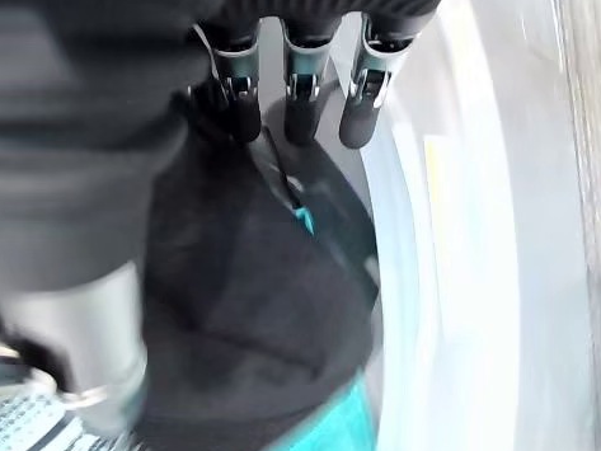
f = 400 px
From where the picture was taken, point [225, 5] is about 2.8 inches away.
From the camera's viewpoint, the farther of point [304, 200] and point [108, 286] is point [304, 200].
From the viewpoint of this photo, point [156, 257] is 5.9 inches away.
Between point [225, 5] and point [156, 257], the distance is 4.1 inches.
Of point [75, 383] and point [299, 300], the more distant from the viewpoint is point [299, 300].
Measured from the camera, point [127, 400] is 3.8 inches away.
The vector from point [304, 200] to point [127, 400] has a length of 5.1 inches.
